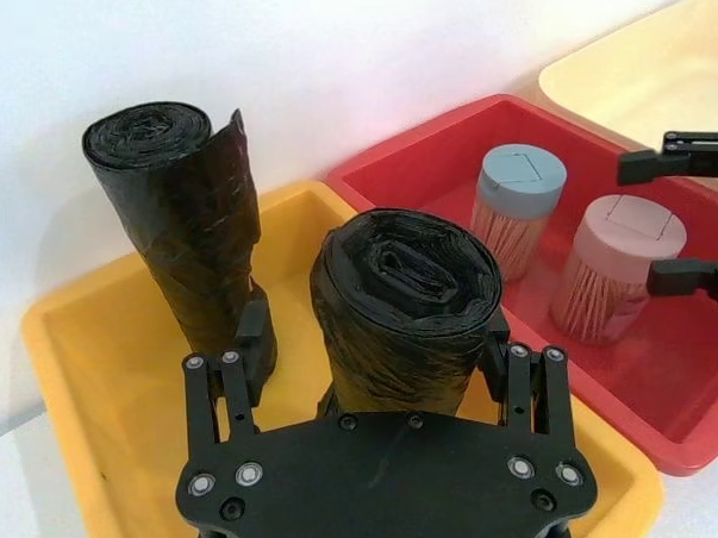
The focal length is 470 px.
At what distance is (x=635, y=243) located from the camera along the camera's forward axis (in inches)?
9.23

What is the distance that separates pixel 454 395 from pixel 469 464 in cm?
3.9

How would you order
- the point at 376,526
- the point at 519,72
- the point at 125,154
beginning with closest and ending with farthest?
the point at 376,526 → the point at 125,154 → the point at 519,72

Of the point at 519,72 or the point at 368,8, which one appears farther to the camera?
the point at 519,72

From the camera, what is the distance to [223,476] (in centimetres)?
10.7

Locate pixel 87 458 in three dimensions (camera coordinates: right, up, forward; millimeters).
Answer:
(-103, -72, 179)

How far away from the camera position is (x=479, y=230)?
0.995 ft

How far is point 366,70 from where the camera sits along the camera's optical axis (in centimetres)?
29.2

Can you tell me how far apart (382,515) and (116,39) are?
0.683 feet

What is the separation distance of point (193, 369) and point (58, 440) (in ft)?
0.27

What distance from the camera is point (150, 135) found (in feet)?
0.53

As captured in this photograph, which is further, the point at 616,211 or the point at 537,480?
the point at 616,211

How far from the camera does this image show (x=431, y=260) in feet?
0.45

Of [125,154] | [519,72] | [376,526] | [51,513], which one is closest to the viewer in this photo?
[376,526]

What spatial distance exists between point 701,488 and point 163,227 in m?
0.28

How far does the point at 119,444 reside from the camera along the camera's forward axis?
0.24 m

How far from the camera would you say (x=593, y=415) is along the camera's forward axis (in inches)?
7.21

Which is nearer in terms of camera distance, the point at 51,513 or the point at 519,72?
the point at 51,513

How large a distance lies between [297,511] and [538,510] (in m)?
0.05

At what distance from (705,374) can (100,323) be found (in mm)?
336

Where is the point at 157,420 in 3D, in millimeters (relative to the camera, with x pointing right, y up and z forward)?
(-111, -83, 259)

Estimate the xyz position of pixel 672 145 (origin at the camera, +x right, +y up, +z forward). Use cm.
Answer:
(15.8, 6.2, 23.3)

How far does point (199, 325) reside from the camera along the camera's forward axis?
8.60 inches
